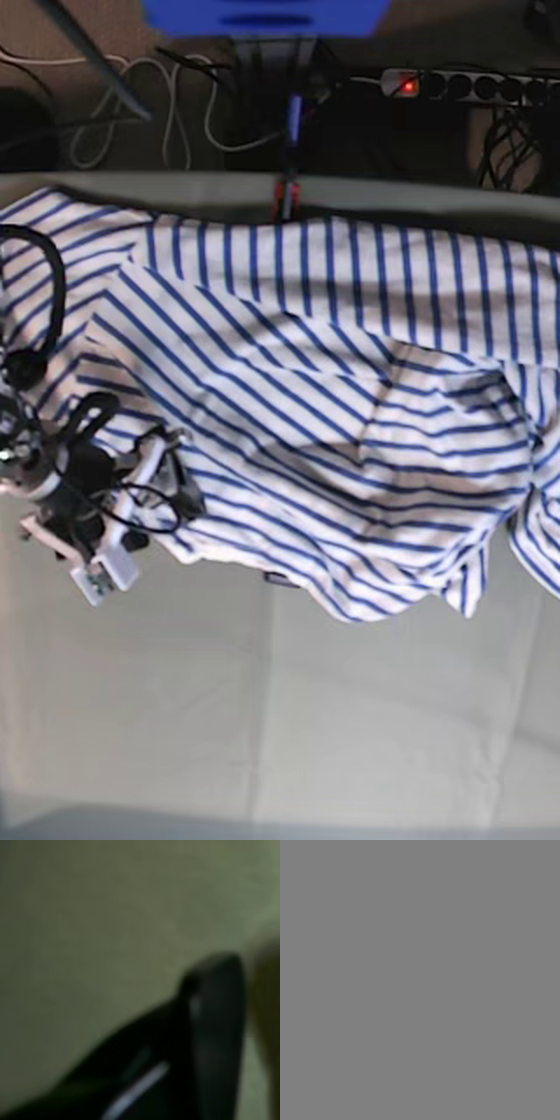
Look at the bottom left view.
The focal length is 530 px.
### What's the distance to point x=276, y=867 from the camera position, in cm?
17.6 centimetres.

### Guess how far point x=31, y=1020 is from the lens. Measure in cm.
Estimated at 15.9 centimetres.

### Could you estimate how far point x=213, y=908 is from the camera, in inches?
Maybe 6.7 inches.

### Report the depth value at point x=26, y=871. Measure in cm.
About 17.3 centimetres from the camera.

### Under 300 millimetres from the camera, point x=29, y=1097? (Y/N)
Y

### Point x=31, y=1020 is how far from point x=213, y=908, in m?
Around 0.062 metres, point to point.

